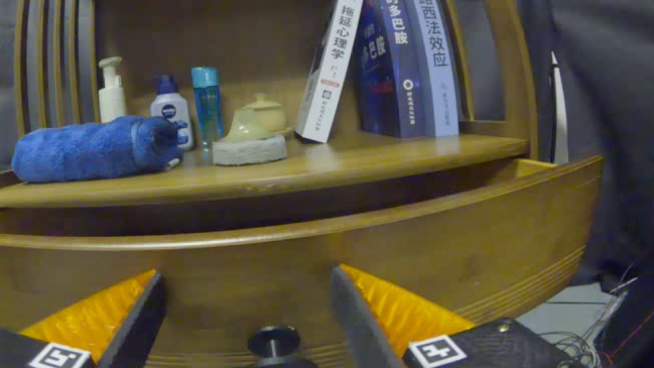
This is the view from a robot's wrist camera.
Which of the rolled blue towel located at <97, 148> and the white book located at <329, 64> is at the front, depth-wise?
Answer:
The rolled blue towel.
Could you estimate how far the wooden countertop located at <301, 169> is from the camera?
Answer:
Roughly 25.5cm.
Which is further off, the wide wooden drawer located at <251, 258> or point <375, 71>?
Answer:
Point <375, 71>.
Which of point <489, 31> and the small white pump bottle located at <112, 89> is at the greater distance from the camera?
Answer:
Point <489, 31>.
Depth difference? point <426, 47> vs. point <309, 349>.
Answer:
Roughly 18.2cm.
